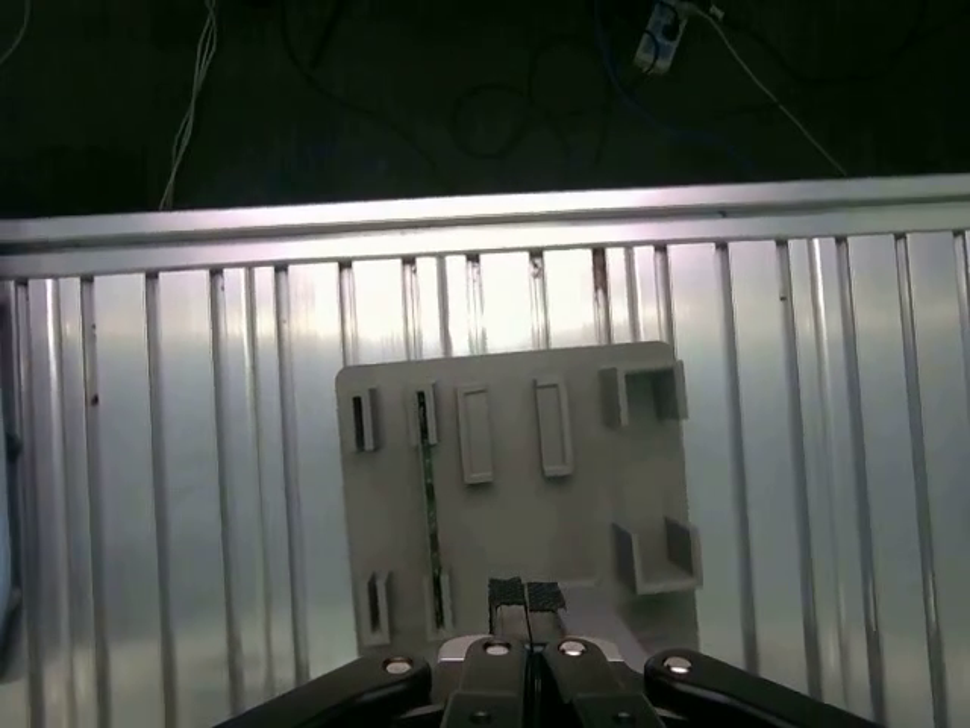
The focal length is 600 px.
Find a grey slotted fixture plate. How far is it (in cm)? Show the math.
Pixel: (556, 446)
Edges: (347, 511), (684, 484)
Apparent size = √((684 - 347)² + (511 - 484)²) = 338 px
Actual size ≈ 20.5 cm
Depth = focal length × actual size / apparent size = 600 × 20.5 / 338 = 36.4 cm
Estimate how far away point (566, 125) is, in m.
1.217
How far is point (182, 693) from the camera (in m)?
0.360
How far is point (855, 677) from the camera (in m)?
0.373
